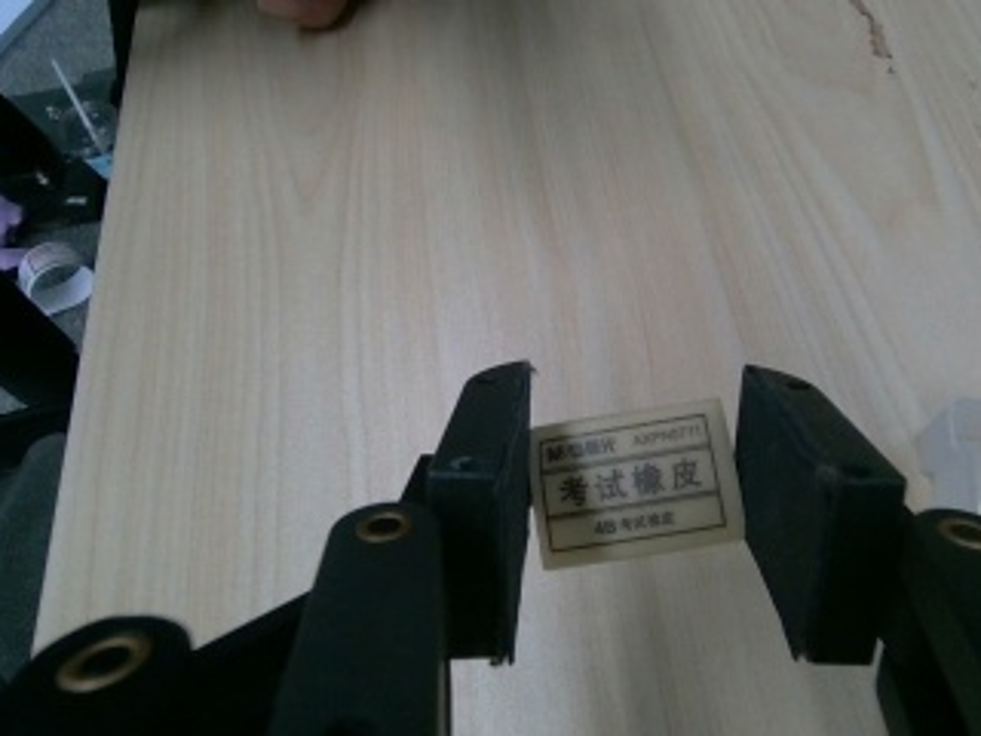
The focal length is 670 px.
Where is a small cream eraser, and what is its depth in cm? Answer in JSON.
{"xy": [636, 489], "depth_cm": 8.8}
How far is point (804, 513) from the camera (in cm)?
7.0
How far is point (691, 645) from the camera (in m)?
0.152
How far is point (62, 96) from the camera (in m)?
1.089
